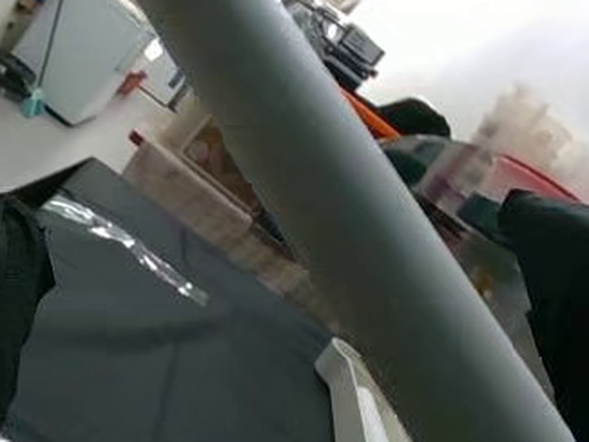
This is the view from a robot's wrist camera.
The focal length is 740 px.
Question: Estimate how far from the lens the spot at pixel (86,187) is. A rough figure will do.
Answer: 71cm

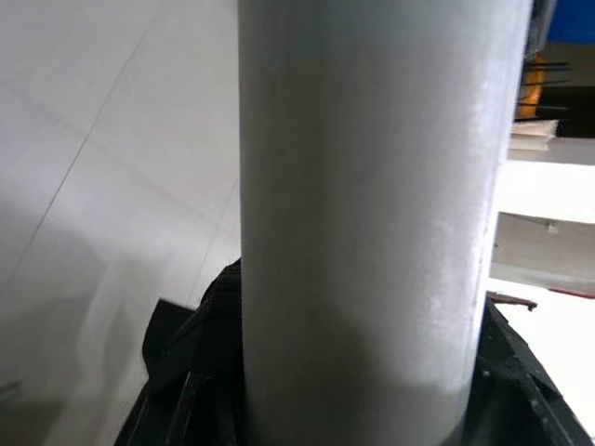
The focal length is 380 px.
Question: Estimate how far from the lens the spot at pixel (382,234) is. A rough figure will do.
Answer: 5cm

